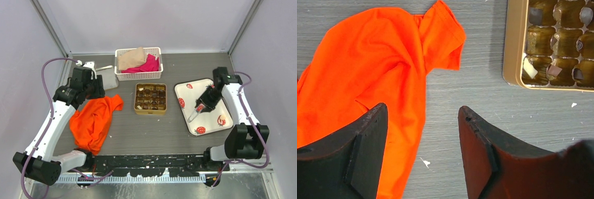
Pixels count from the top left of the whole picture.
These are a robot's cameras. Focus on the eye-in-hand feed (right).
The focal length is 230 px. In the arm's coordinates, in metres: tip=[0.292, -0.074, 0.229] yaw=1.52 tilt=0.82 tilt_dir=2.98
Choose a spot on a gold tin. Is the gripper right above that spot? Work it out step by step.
Gold tin: at (513, 27)
Going straight down, the gripper lands at: (409, 87)
Error right in the picture: about 0.160 m
Error up in the picture: about 0.088 m
Picture right, in the arm's axes = (cos(yaw), sin(yaw)) = (cos(1.52), sin(1.52)) = (0.051, 0.999)
Picture up, in the arm's axes = (-sin(yaw), cos(yaw)) = (-0.999, 0.051)
Move = error right * picture right + error up * picture up = 0.160 * (0.051, 0.999) + 0.088 * (-0.999, 0.051) = (-0.080, 0.164) m
Target = tip + move = (0.292, -0.074) + (-0.080, 0.164) = (0.212, 0.090) m
Length of the move = sqrt((-0.080)^2 + 0.164^2) = 0.182 m
Lined up (within 0.02 m)? 0.182 >= 0.02, so no
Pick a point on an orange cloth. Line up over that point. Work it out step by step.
Orange cloth: at (361, 69)
Going straight down, the gripper lands at: (409, 87)
Error right in the picture: about -0.070 m
Error up in the picture: about 0.024 m
Picture right, in the arm's axes = (cos(yaw), sin(yaw)) = (cos(1.52), sin(1.52)) = (0.051, 0.999)
Picture up, in the arm's axes = (-sin(yaw), cos(yaw)) = (-0.999, 0.051)
Move = error right * picture right + error up * picture up = -0.070 * (0.051, 0.999) + 0.024 * (-0.999, 0.051) = (-0.028, -0.069) m
Target = tip + move = (0.292, -0.074) + (-0.028, -0.069) = (0.264, -0.143) m
Length of the move = sqrt((-0.028)^2 + (-0.069)^2) = 0.074 m
Lined up before moving (within 0.02 m)? 0.074 >= 0.02, so no
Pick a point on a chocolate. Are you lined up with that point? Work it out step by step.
Chocolate: at (586, 14)
Going straight down, the gripper lands at: (409, 87)
Error right in the picture: about 0.273 m
Error up in the picture: about 0.110 m
Picture right, in the arm's axes = (cos(yaw), sin(yaw)) = (cos(1.52), sin(1.52)) = (0.051, 0.999)
Picture up, in the arm's axes = (-sin(yaw), cos(yaw)) = (-0.999, 0.051)
Move = error right * picture right + error up * picture up = 0.273 * (0.051, 0.999) + 0.110 * (-0.999, 0.051) = (-0.096, 0.278) m
Target = tip + move = (0.292, -0.074) + (-0.096, 0.278) = (0.196, 0.204) m
Length of the move = sqrt((-0.096)^2 + 0.278^2) = 0.294 m
Lined up (within 0.02 m)? 0.294 >= 0.02, so no
